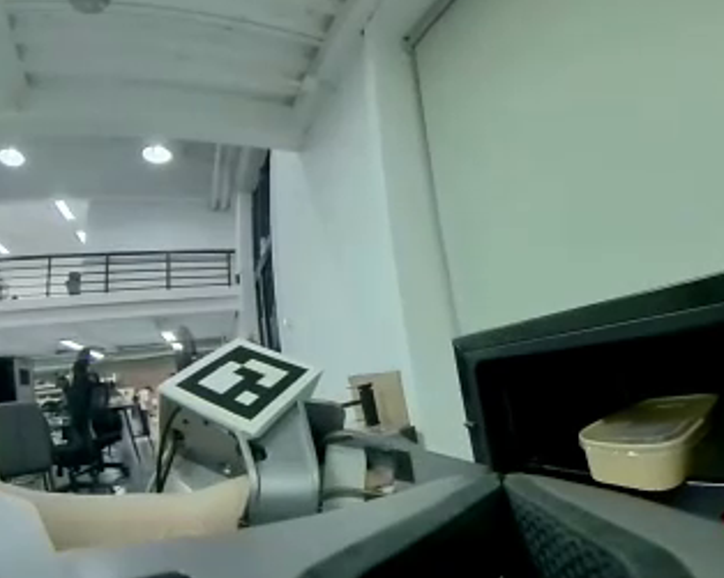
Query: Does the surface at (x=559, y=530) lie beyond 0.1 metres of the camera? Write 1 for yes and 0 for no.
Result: 0
